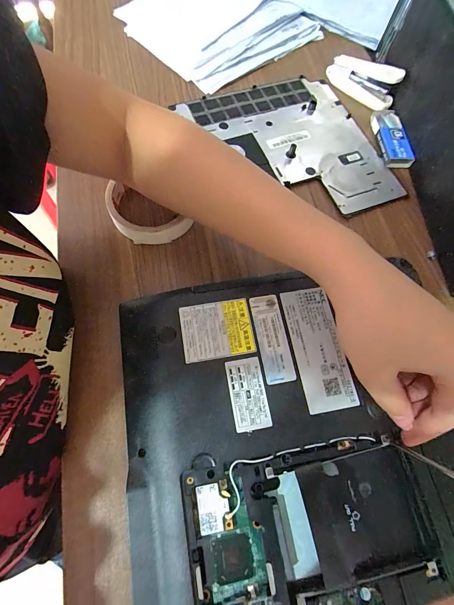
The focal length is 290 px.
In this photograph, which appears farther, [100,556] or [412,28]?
[412,28]

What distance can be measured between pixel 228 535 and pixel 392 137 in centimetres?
42.3

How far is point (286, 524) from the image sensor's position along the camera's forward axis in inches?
7.80

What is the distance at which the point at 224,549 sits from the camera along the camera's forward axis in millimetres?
190

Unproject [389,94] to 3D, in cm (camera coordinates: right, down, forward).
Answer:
(19.8, -25.4, 35.0)

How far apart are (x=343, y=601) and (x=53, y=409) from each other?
9.05 inches

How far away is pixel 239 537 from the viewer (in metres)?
0.19

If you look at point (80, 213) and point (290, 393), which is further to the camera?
point (80, 213)

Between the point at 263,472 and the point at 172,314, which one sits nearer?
the point at 263,472

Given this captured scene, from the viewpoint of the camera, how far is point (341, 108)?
363mm

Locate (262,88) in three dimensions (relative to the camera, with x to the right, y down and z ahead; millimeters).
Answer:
(45, -273, 367)

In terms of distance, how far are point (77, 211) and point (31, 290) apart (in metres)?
0.14

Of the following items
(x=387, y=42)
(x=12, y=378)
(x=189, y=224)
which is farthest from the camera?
(x=387, y=42)

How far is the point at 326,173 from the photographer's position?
0.32m

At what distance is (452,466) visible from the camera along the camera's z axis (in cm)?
19.8

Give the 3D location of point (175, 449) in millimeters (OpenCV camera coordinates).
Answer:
(-35, 102, 199)

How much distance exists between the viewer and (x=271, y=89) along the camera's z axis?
1.207ft

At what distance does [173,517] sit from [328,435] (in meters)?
0.12

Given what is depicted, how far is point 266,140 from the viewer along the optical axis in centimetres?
33.5

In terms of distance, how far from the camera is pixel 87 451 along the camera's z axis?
8.72 inches

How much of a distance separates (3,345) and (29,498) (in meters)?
0.11

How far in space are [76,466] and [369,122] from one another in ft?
1.55

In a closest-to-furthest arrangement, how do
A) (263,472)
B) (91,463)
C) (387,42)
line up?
(263,472) → (91,463) → (387,42)
